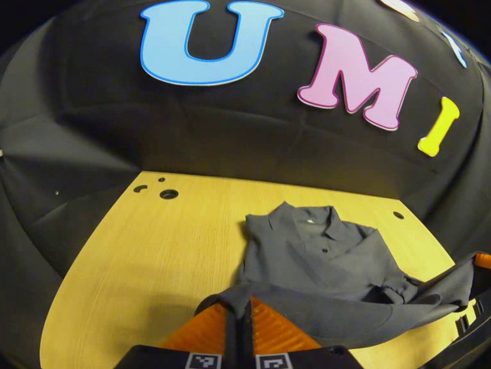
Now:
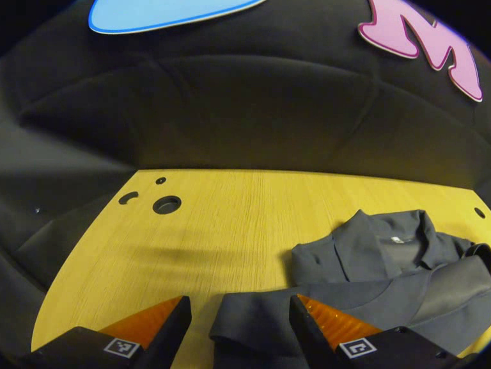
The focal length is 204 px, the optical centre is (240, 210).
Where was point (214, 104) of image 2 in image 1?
[206, 136]
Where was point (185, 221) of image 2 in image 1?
[182, 203]
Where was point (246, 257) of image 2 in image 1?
[218, 221]
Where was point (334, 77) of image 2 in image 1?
[276, 125]
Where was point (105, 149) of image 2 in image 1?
[125, 154]
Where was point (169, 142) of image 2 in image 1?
[172, 155]
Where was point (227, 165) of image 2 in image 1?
[207, 173]
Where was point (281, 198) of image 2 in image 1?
[238, 195]
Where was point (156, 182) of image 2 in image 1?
[158, 180]
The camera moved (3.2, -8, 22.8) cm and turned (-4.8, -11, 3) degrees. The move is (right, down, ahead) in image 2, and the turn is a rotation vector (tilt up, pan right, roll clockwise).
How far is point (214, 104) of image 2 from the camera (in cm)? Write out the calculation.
In image 1: (206, 136)
Lens distortion: too large to triangulate
Depth by eye ~ 28.0 cm
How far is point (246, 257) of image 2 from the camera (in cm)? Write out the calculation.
In image 1: (218, 221)
Lens distortion: too large to triangulate
Depth by eye ~ 26.1 cm
